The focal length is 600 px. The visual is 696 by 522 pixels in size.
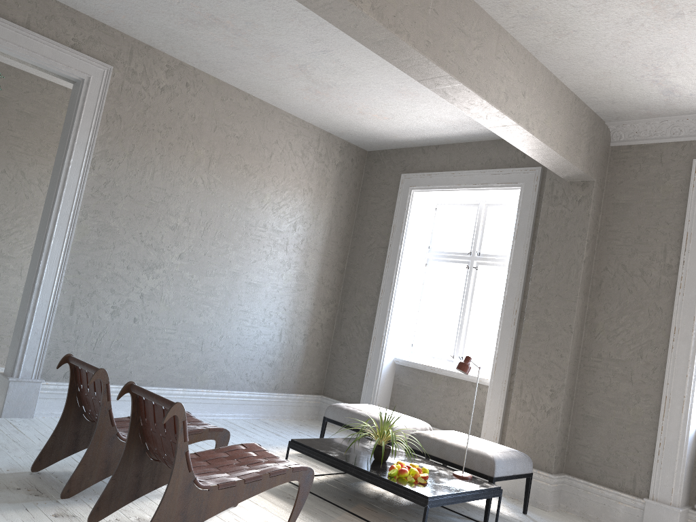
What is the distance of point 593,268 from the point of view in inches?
205

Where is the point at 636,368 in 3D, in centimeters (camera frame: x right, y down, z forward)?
(210, 86, 481)

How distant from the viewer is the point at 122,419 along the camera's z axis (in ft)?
12.9

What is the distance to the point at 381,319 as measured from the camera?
6.70 metres

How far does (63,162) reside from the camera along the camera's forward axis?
16.1 ft

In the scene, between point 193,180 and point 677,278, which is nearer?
point 677,278

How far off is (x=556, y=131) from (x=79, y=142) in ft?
12.6

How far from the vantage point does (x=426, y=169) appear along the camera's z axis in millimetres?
6730

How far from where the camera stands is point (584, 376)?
5.08 metres

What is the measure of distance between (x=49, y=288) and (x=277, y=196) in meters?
2.44

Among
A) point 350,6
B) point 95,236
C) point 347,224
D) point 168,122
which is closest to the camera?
point 350,6

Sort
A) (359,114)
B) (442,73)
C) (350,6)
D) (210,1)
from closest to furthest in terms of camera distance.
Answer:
(350,6)
(442,73)
(210,1)
(359,114)

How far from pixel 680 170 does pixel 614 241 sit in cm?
76

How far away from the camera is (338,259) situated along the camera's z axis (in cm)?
720

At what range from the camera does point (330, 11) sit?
123 inches

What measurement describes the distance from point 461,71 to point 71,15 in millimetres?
3334

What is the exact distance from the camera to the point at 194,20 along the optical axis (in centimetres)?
472

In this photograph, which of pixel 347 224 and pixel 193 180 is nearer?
pixel 193 180

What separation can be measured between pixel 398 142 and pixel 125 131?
9.64 feet

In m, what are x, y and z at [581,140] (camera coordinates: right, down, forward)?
(1.69, -0.98, 4.91)

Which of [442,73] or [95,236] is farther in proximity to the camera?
[95,236]

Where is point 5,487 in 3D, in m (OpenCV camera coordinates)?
(-2.01, 1.23, 3.28)

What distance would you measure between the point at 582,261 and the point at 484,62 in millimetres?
2057
